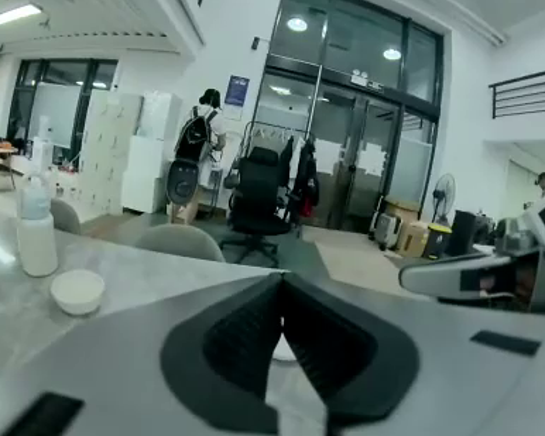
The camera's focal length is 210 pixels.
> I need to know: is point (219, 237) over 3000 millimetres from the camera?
No.
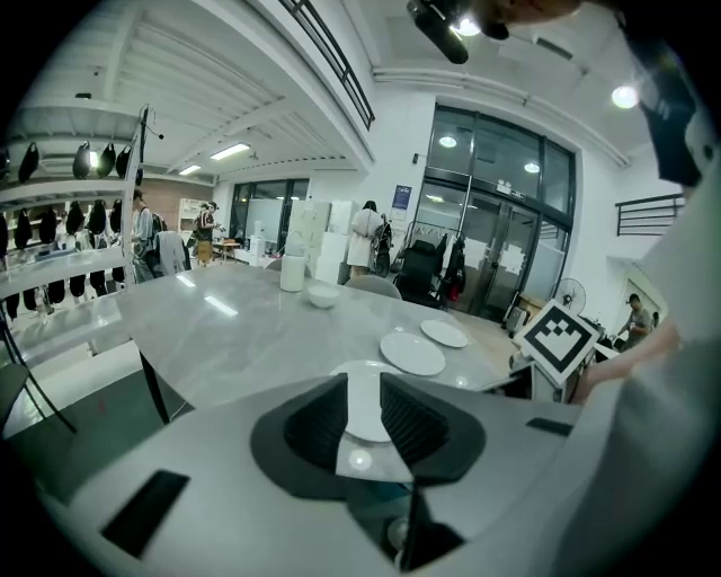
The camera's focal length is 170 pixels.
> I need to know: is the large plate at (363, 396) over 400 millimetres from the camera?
No.
